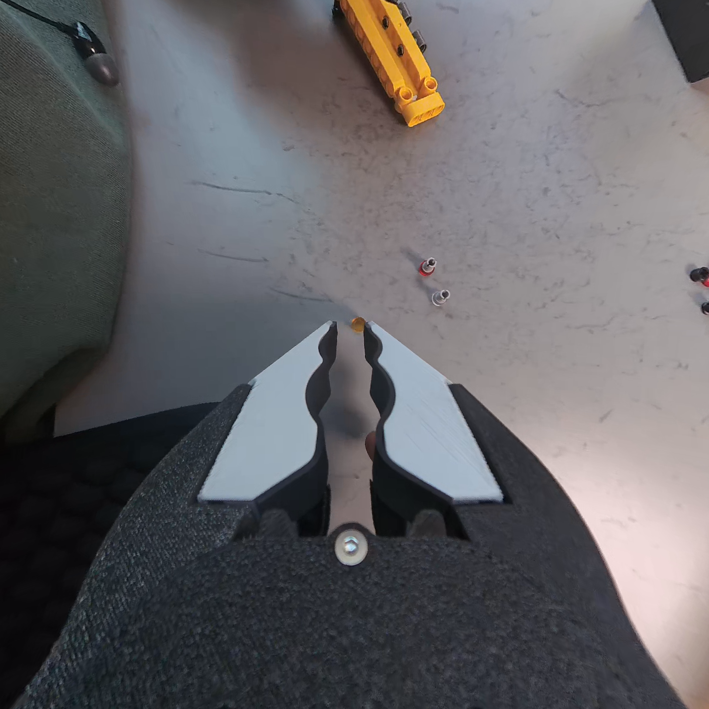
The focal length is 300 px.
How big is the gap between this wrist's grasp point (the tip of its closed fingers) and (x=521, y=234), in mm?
107

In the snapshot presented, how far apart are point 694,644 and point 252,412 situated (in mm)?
262

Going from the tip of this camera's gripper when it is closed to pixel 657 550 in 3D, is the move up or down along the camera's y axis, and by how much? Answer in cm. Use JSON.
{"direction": "down", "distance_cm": 12.0}

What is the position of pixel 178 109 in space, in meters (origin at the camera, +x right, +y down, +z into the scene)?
(-0.096, -0.133, 0.162)

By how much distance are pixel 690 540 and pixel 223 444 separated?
243mm

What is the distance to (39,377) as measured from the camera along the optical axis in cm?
13.2

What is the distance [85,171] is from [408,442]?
0.185 meters

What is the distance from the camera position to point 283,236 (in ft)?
0.530

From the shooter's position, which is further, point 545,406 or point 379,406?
point 545,406

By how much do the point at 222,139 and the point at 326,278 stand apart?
0.312 feet

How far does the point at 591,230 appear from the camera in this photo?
0.165 m

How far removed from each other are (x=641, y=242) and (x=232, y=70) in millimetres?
246

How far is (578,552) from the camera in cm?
5.5

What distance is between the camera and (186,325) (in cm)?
15.9

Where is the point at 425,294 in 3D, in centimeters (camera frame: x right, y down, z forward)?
(3.9, -3.3, 16.2)

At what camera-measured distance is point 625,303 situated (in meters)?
0.164

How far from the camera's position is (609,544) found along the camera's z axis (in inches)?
6.29

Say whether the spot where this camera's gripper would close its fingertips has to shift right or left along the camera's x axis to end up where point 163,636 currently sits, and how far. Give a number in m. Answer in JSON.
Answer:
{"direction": "left", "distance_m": 0.027}

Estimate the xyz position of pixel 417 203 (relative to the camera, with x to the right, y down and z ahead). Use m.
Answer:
(0.034, -0.083, 0.164)

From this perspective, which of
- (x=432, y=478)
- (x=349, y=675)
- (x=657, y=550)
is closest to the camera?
(x=349, y=675)

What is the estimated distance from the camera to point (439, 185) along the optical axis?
0.164 m

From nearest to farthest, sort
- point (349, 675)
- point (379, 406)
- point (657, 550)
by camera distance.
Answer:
point (349, 675), point (379, 406), point (657, 550)

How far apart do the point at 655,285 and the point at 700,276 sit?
0.073 ft

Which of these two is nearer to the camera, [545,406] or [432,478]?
[432,478]

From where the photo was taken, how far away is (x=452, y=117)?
16.6cm

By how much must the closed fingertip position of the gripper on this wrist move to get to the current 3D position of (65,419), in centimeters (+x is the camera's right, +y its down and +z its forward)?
(-15.1, 4.8, 0.2)

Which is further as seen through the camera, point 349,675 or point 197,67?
point 197,67
